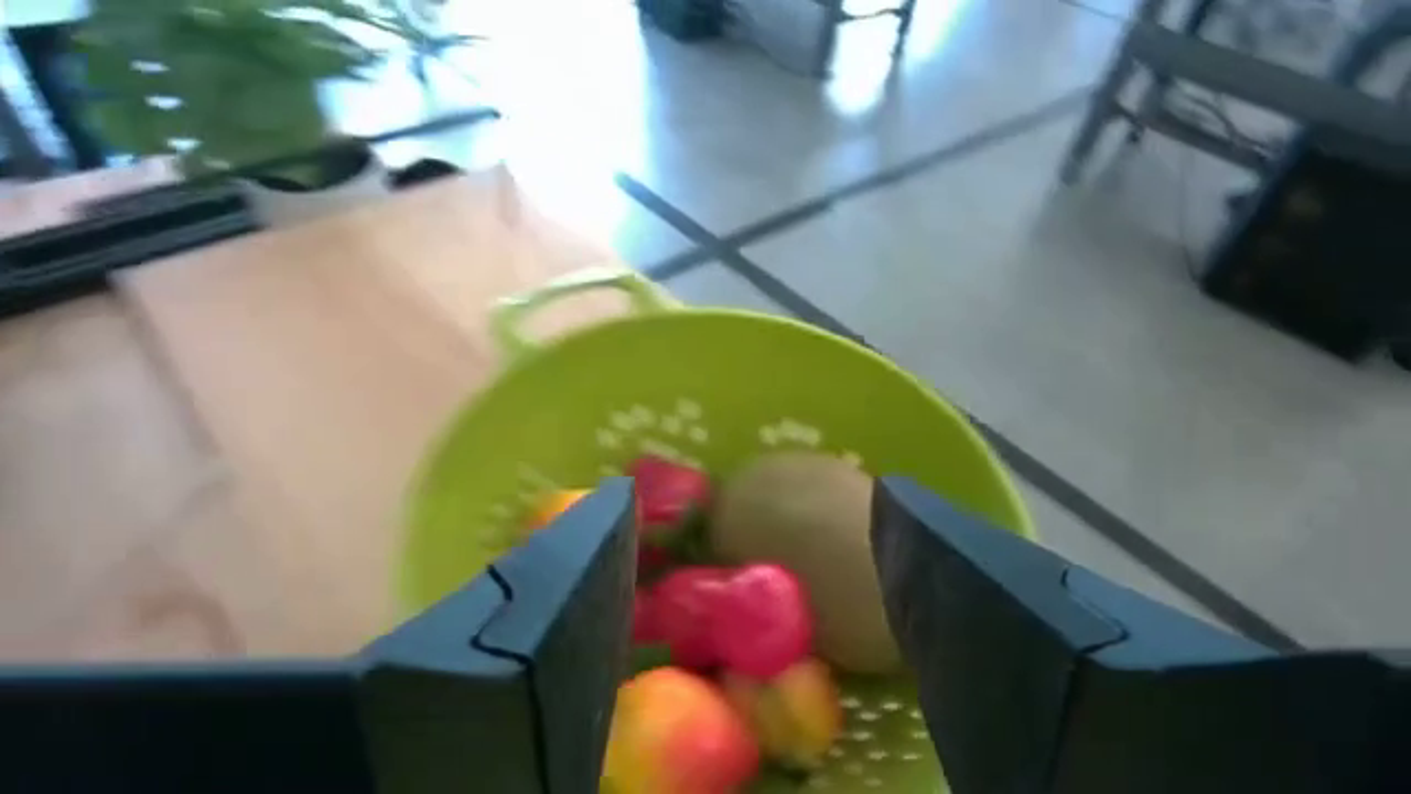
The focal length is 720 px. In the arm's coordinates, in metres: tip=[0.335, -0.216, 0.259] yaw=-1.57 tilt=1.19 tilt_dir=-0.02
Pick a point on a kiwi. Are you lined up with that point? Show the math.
Kiwi: at (790, 514)
Where the gripper would land, going straight down: (728, 720)
Error right in the picture ≈ 0.016 m
Error up in the picture ≈ 0.046 m
Picture right, in the arm's axes = (cos(yaw), sin(yaw)) = (cos(-1.57), sin(-1.57)) = (0.001, -1.000)
Picture up, in the arm's axes = (-sin(yaw), cos(yaw)) = (1.000, 0.001)
Move = error right × picture right + error up × picture up = 0.016 × (0.001, -1.000) + 0.046 × (1.000, 0.001) = (0.046, -0.016) m
Goal = tip + move = (0.335, -0.216) + (0.046, -0.016) = (0.381, -0.232) m
Length of the move = √(0.046² + (-0.016)²) = 0.049 m
Lined up (within 0.02 m)? 0.049 ≥ 0.02, so no
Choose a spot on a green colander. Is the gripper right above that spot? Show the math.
Green colander: at (708, 387)
Where the gripper would land, going straight down: (728, 720)
Error right in the picture ≈ -0.004 m
Error up in the picture ≈ 0.105 m
Picture right, in the arm's axes = (cos(yaw), sin(yaw)) = (cos(-1.57), sin(-1.57)) = (0.001, -1.000)
Picture up, in the arm's axes = (-sin(yaw), cos(yaw)) = (1.000, 0.001)
Move = error right × picture right + error up × picture up = -0.004 × (0.001, -1.000) + 0.105 × (1.000, 0.001) = (0.105, 0.004) m
Goal = tip + move = (0.335, -0.216) + (0.105, 0.004) = (0.440, -0.212) m
Length of the move = √(0.105² + 0.004²) = 0.105 m
Lined up (within 0.02 m)? 0.105 ≥ 0.02, so no
